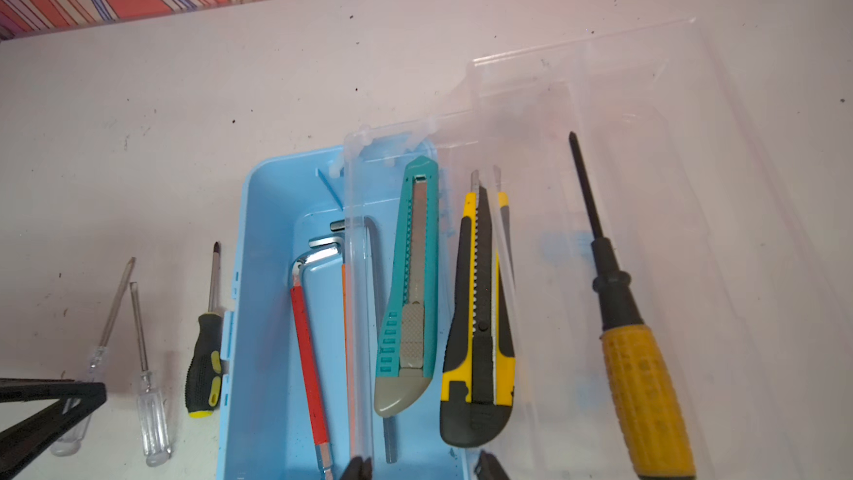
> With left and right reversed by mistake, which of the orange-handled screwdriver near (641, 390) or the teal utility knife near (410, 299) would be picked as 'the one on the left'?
the orange-handled screwdriver
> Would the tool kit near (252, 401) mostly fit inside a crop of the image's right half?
no
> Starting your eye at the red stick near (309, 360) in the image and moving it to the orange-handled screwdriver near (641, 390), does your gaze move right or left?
right
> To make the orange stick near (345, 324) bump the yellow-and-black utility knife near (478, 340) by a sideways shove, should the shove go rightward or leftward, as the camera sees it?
rightward
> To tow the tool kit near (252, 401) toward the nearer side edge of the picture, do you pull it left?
yes
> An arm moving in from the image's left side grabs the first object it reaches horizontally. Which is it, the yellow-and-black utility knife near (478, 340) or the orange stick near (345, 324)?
the orange stick
